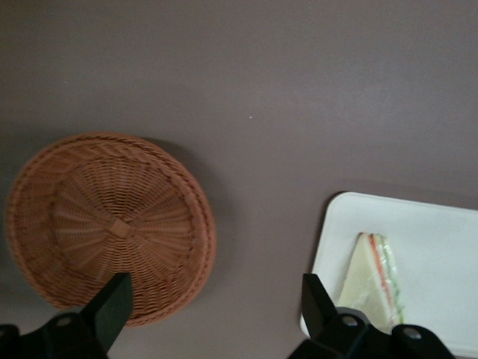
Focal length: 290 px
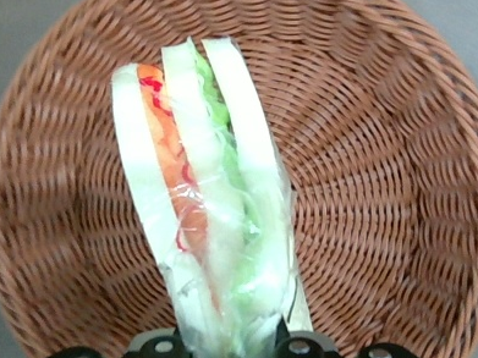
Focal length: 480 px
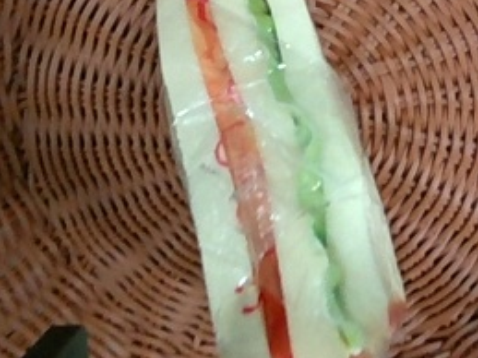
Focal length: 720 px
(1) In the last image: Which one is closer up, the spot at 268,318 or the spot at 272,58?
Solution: The spot at 268,318.
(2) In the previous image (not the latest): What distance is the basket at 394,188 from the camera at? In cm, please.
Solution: Approximately 29 centimetres.
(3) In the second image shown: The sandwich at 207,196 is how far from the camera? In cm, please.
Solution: Approximately 14 centimetres.
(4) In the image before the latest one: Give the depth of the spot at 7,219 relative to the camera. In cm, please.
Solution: Approximately 29 centimetres.
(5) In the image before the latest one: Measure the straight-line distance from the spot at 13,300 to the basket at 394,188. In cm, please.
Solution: Approximately 24 centimetres.
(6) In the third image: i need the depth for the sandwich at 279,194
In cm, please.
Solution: Approximately 19 centimetres.
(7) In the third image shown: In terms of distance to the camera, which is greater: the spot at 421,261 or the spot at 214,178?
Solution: The spot at 421,261.
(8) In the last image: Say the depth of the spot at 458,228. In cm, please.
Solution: Approximately 28 centimetres.
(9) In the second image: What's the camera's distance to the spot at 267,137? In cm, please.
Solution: Approximately 15 centimetres.
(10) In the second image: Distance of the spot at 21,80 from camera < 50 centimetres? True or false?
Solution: True.
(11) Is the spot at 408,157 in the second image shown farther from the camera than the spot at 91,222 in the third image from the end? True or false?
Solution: False.
